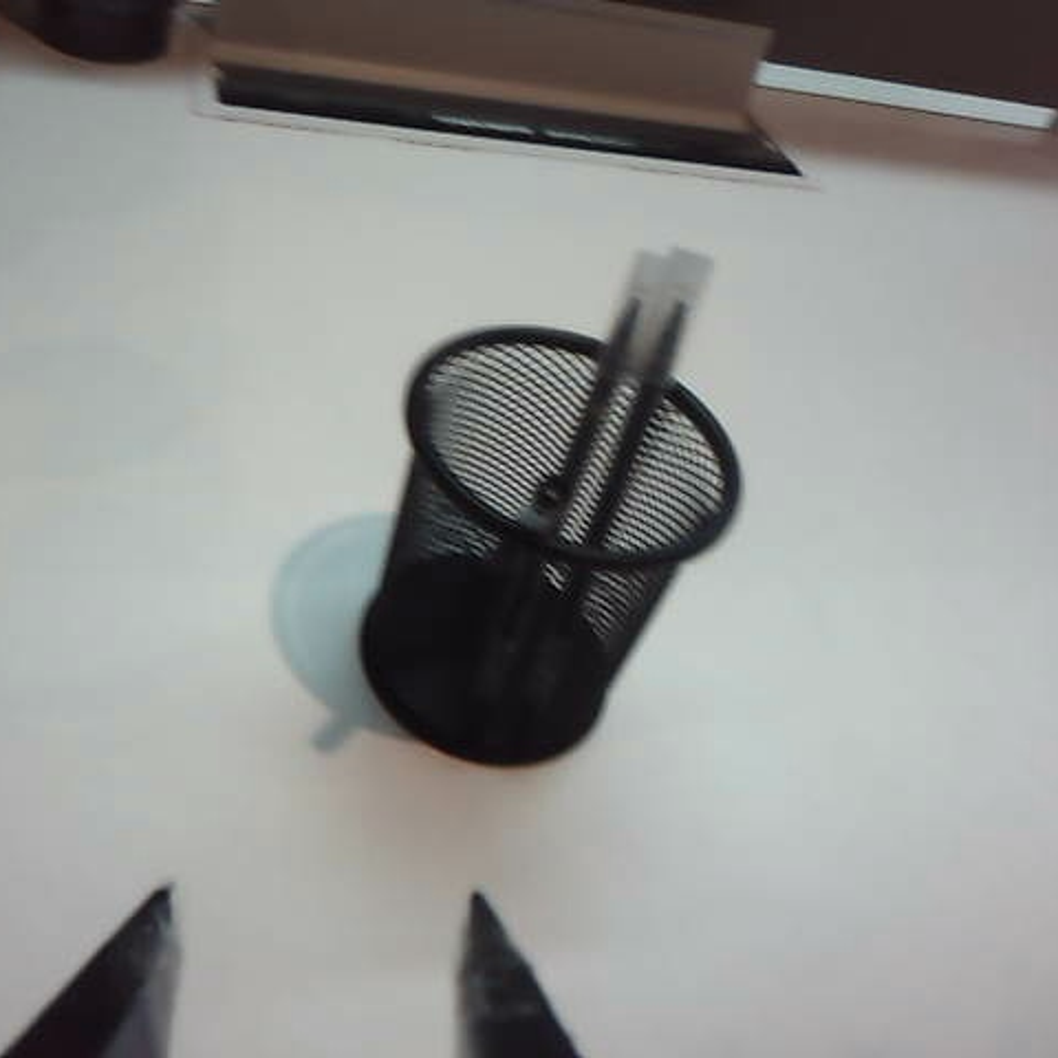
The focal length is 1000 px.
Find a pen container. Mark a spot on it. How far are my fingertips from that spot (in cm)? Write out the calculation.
Where the fingertips would meet: at (317, 932), depth ~ 9.5 cm
Pen container: at (508, 611), depth ~ 25.7 cm
Forward = object depth - fingertip depth = 25.7 - 9.5 = 16.2 cm
Right of the fingertips ~ 3.3 cm
Down from the fingertips ~ -1.7 cm
Total distance = sqrt(forward**2 + right**2 + down**2) = sqrt(16.2**2 + 3.3**2 + (-1.7)**2) = 16.6 cm
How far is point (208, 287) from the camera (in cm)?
43.9
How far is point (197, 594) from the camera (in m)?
0.323
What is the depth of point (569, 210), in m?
0.559
